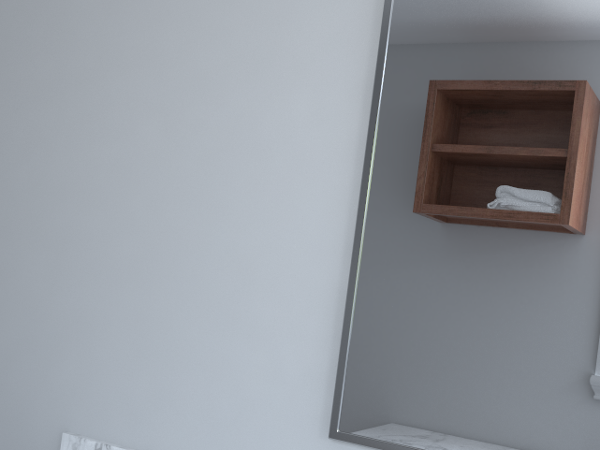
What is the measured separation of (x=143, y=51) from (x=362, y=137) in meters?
0.55

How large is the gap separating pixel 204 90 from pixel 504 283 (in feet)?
2.39

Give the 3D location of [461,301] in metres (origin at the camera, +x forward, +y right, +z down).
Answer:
(1.35, 0.26, 0.13)

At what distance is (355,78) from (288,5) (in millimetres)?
213

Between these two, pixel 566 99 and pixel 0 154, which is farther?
pixel 0 154

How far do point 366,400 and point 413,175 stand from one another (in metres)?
0.39

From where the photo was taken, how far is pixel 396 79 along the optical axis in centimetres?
145

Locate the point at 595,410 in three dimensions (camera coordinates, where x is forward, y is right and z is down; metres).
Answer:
(1.23, 0.44, 0.28)

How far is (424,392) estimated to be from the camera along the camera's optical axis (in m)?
1.36

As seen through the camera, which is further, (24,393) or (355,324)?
(24,393)

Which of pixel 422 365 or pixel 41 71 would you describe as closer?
pixel 422 365

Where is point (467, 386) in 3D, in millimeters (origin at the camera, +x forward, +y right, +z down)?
(1324, 271, 261)

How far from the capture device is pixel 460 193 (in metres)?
1.37

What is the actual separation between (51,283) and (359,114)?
79 cm

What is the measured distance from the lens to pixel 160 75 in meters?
1.74

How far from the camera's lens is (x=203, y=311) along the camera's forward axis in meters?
1.62

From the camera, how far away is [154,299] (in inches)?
66.0

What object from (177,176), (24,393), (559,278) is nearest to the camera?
(559,278)

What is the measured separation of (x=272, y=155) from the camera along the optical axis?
5.20 feet

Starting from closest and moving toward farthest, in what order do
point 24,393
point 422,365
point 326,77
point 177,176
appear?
point 422,365 < point 326,77 < point 177,176 < point 24,393

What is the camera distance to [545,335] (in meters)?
1.28

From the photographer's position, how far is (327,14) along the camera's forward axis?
5.13 feet

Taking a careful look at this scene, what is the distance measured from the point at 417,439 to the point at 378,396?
0.32ft
